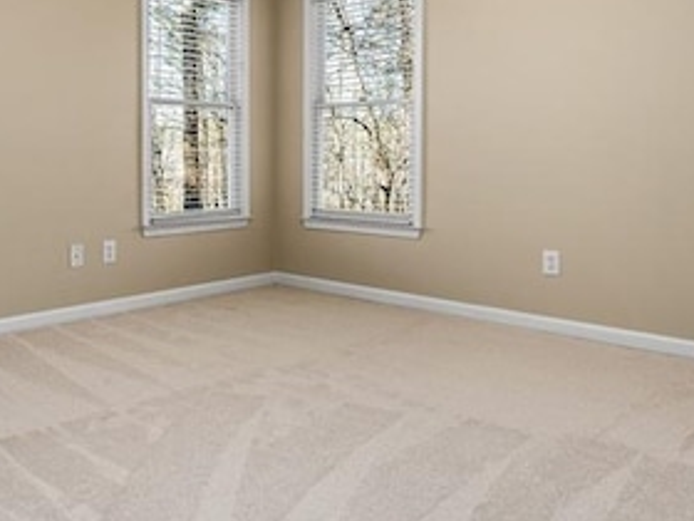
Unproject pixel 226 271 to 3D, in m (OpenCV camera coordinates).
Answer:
(-0.84, 0.07, 5.05)

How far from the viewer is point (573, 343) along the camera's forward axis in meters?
4.04

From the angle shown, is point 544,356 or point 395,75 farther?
point 395,75

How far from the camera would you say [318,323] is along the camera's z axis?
4259 mm

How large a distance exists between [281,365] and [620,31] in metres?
2.38

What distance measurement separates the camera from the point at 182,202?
4.72 metres

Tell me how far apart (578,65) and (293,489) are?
110 inches

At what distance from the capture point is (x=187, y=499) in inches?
83.8

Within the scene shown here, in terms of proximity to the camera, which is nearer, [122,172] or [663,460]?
[663,460]

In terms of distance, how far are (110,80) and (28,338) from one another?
1.54m

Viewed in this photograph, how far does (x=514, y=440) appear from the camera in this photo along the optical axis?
271 cm

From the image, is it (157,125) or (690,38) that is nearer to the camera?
(690,38)

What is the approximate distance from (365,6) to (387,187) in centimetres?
121

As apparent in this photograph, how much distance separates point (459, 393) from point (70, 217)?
2280 mm

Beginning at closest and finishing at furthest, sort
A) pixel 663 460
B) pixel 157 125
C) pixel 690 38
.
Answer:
1. pixel 663 460
2. pixel 690 38
3. pixel 157 125

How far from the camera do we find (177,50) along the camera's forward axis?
455cm

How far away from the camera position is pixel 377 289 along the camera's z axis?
4.92m

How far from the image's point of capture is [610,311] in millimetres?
4064

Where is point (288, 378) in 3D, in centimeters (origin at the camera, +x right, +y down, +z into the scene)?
(-27, 49, 325)

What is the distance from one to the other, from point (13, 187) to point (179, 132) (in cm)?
125

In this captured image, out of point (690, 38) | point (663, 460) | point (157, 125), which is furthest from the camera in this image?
point (157, 125)

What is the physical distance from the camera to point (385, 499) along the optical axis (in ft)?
7.25

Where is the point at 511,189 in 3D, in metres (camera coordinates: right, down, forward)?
(0.90, -0.42, 4.31)
